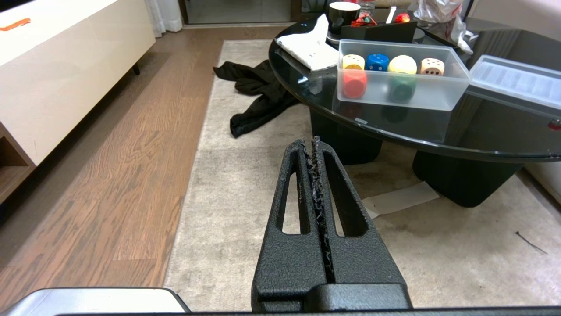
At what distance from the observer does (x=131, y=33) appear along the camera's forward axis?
1.460 metres

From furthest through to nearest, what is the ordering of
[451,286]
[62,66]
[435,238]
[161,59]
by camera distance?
[161,59] → [62,66] → [435,238] → [451,286]

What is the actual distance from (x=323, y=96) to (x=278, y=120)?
663 mm

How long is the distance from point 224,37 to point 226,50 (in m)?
0.240

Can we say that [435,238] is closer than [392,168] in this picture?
Yes

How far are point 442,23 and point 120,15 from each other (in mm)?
1402

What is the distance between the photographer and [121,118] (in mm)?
1303

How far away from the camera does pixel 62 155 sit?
3.641ft

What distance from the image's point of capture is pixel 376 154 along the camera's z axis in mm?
1066

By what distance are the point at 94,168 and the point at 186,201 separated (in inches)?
16.17

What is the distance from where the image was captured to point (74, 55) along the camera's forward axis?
1070 millimetres

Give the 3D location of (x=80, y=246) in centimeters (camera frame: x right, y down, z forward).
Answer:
(-59.0, 26.0, 82.2)

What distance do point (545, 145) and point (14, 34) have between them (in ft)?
4.869

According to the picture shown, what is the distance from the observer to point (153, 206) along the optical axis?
0.928 m

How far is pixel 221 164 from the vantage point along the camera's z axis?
1075mm

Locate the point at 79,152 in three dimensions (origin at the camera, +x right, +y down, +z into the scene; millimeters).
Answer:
(-808, -16, 1124)

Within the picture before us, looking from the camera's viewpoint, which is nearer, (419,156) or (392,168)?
(419,156)

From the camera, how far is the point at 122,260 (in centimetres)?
78.9

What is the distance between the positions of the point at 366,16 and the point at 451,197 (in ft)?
2.043

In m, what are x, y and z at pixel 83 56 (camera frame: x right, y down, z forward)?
(-0.789, -0.390, 1.118)

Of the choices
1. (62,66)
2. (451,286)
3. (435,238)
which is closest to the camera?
(451,286)

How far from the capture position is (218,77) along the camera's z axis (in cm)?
160.3

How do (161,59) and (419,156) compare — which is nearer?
(419,156)
